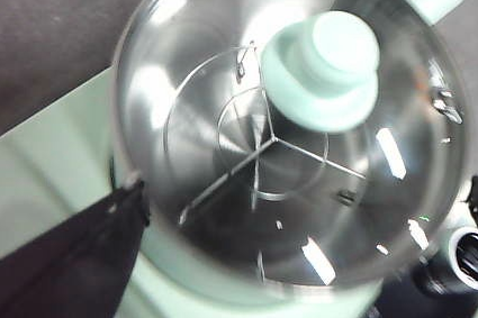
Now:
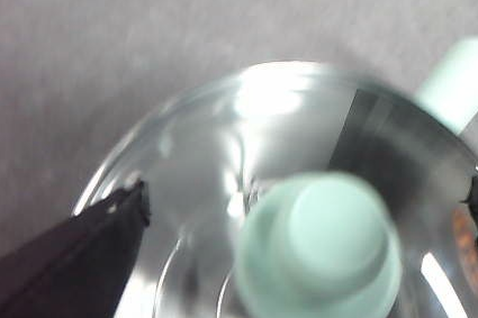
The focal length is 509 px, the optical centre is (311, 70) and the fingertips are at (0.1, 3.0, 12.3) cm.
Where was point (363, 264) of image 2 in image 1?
[360, 69]
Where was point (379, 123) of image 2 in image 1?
[366, 7]
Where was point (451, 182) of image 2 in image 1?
[417, 57]
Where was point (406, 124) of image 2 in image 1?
[389, 12]
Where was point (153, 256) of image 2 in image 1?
[176, 70]
